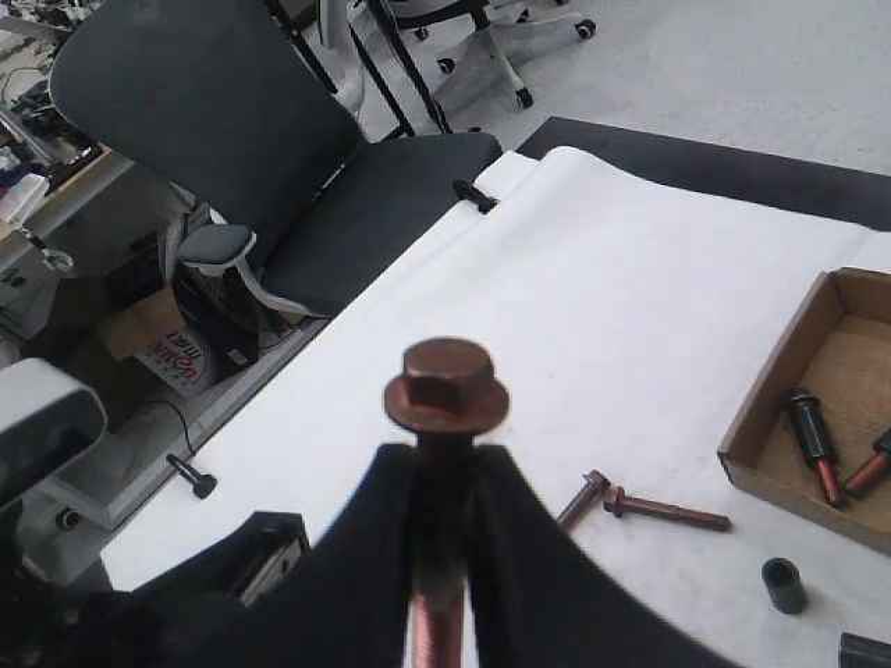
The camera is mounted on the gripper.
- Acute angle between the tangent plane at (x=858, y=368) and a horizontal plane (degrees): 1
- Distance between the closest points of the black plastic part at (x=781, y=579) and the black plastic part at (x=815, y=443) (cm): 6.8
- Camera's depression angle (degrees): 41
